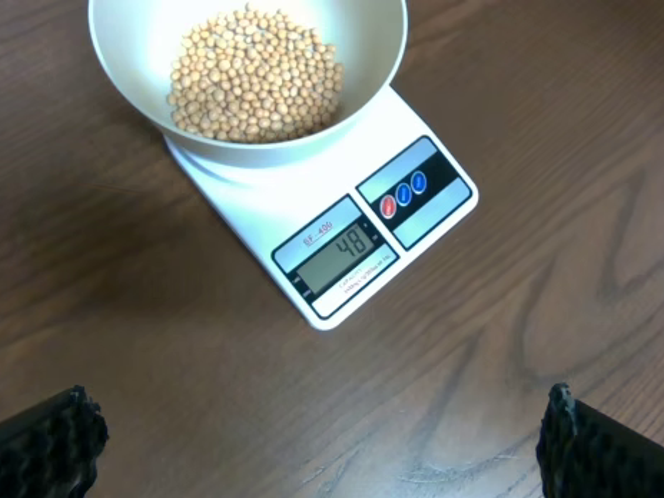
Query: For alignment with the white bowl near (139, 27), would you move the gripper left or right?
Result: left
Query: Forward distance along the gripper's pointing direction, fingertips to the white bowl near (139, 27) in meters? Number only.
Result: 0.230
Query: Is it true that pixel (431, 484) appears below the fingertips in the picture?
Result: yes
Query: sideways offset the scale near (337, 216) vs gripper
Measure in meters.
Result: right 0.008
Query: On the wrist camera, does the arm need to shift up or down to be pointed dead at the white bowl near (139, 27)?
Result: up
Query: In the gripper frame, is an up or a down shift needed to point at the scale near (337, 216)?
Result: down
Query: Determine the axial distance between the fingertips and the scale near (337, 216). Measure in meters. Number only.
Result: 0.215
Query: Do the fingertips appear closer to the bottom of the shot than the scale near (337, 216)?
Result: yes
